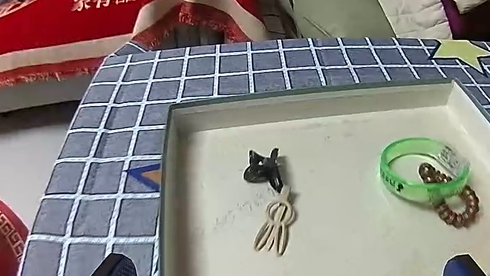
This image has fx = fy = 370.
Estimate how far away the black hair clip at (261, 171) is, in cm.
29.8
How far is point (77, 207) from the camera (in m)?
0.27
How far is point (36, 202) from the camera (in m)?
0.93
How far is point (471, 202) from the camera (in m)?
0.27
